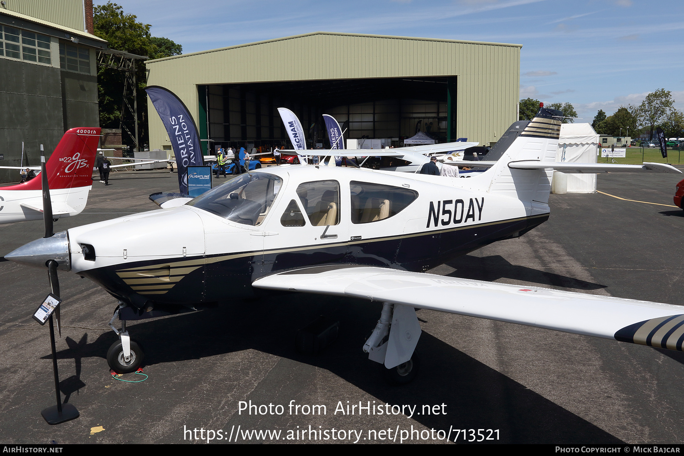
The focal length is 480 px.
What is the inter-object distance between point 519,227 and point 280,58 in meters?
31.7

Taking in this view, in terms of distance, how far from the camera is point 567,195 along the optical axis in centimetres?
2161

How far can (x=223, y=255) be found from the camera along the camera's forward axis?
5086mm

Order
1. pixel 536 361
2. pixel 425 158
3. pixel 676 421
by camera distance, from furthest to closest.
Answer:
pixel 425 158
pixel 536 361
pixel 676 421

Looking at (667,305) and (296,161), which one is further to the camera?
(296,161)

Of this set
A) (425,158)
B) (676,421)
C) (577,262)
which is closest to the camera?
(676,421)

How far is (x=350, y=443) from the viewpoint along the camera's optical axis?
12.8 feet

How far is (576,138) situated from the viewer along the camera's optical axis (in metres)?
23.6

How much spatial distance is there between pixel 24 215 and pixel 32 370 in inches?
246

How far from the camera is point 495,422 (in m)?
4.15

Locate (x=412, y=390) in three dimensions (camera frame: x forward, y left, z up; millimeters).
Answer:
(4762, -700, -1602)

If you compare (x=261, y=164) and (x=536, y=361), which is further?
(x=261, y=164)

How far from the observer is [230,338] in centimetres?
604

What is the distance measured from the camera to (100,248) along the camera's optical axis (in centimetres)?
462

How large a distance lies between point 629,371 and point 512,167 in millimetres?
3569

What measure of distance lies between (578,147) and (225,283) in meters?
23.0

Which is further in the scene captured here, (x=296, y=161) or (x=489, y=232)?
(x=296, y=161)

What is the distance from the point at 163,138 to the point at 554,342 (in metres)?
40.1

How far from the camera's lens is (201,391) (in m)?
4.72

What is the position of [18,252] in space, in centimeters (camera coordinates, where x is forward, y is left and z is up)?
(443, 297, -22)

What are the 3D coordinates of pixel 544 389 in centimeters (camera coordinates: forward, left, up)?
(471, -198, -158)

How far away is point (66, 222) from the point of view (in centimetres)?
1430

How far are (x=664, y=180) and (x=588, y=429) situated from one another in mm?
30000
